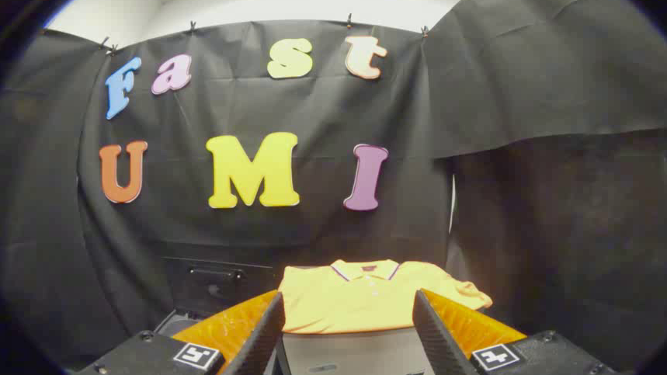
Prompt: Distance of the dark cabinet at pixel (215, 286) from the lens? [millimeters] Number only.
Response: 615

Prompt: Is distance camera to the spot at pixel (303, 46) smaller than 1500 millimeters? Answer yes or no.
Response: Yes.

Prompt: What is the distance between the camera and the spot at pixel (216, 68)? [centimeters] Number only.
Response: 90.9

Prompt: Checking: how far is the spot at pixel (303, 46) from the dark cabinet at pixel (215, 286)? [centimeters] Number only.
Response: 114.3

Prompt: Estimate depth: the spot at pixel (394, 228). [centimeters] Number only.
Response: 98.0

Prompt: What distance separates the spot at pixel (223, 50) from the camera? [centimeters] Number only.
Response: 91.1

